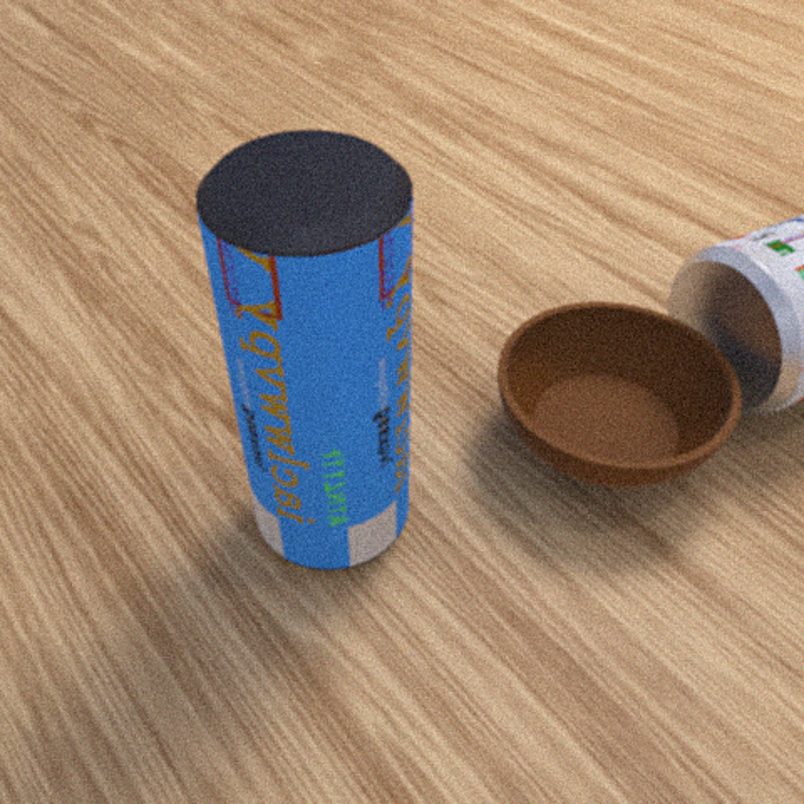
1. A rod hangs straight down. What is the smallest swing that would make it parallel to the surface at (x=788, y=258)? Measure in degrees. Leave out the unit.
83
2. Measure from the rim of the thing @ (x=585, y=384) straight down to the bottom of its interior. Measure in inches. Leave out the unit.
1.0
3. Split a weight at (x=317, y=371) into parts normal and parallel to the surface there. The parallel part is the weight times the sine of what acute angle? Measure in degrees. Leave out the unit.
90
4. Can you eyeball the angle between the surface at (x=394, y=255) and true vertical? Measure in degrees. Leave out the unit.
0
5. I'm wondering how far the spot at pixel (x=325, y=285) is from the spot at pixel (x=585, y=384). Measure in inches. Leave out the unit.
6.6
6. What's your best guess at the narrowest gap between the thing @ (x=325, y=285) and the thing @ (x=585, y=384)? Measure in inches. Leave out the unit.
1.5
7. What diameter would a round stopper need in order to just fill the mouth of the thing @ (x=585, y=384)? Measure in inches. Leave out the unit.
3.1
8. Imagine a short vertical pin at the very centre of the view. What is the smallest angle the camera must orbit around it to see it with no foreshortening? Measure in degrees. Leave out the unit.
45
